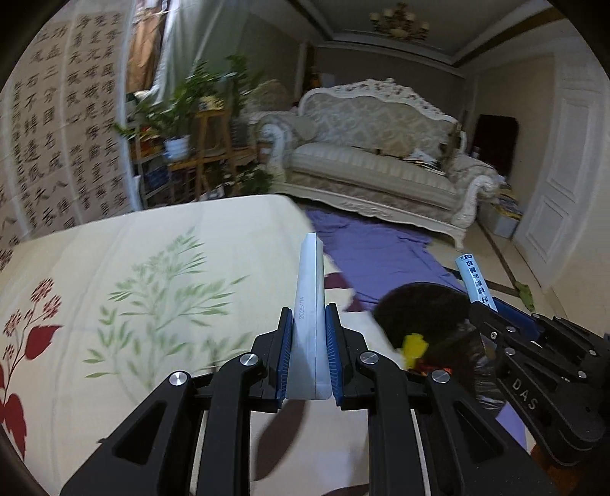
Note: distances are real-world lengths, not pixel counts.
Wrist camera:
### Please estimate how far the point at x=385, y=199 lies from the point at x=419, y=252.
Roughly 44.9 centimeters.

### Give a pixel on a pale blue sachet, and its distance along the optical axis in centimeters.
x=475, y=279, 14.9 centimeters

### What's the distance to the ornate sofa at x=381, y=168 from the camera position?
Roughly 147.5 centimeters.

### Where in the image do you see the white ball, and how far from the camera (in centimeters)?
I'd need a view that shows the white ball, and this one doesn't.

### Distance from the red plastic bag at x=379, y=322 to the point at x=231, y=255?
I can't find the red plastic bag in this picture.

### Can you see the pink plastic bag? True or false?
False.

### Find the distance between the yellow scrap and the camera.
Roughly 39.9 centimeters.

